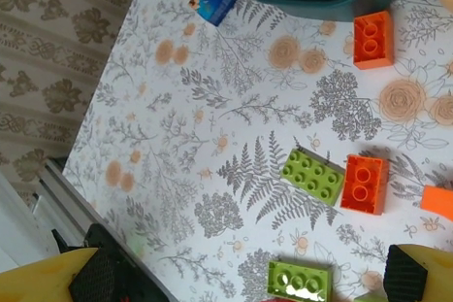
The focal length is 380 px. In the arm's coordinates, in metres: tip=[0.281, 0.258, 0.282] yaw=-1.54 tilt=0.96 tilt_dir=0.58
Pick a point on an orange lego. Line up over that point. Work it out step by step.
Orange lego: pixel (372, 40)
Spot straight below the gripper: (449, 250)
Offset right in the picture ≈ -0.027 m
Offset up in the picture ≈ 0.186 m
Picture right, in the arm's axes = (cos(yaw), sin(yaw)) = (cos(-1.54), sin(-1.54)) = (0.031, -1.000)
Picture up, in the arm's axes = (-sin(yaw), cos(yaw)) = (1.000, 0.031)
Move = offset right · picture right + offset up · picture up = -0.027 · (0.031, -1.000) + 0.186 · (1.000, 0.031) = (0.185, 0.033) m
Goal = tip + move = (0.281, 0.258) + (0.185, 0.033) = (0.466, 0.291) m
Distance to move = √(0.185² + 0.033²) = 0.188 m
Already lined up (within 0.02 m)? 0.188 ≥ 0.02, so no
